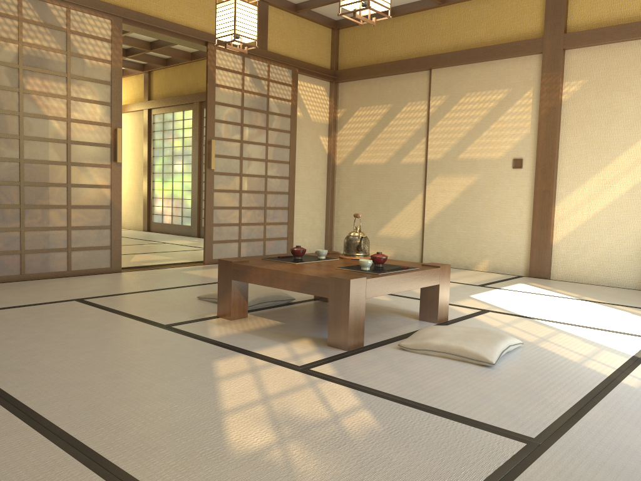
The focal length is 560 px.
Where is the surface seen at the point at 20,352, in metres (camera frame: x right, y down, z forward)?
(-1.35, 0.50, 2.50)

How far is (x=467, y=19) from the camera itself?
6.00 meters

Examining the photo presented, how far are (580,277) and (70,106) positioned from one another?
487 cm

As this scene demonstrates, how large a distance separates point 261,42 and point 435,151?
231 cm

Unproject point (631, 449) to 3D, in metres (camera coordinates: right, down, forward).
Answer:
(0.95, 0.64, 1.70)

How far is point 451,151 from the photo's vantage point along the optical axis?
6.19 metres

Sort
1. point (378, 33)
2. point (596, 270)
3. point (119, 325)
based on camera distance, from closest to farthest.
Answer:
point (119, 325), point (596, 270), point (378, 33)

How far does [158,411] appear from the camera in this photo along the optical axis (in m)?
1.87

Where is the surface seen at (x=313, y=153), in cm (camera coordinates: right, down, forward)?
(-8, -111, 707)

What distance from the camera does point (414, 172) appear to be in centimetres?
655

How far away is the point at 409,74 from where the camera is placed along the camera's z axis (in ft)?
21.5

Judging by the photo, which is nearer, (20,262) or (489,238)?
(20,262)

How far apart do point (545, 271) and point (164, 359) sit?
4.21 meters

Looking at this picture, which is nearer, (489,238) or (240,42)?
(240,42)

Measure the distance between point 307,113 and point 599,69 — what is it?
3.27m

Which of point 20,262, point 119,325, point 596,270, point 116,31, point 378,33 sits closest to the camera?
point 119,325

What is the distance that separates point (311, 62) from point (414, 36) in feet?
4.25

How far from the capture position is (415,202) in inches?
258

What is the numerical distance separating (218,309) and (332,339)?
2.92 feet

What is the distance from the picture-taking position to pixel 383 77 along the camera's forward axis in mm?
6777

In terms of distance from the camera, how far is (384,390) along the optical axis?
215cm

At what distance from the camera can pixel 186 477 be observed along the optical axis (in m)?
1.45

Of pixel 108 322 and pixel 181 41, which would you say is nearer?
pixel 108 322
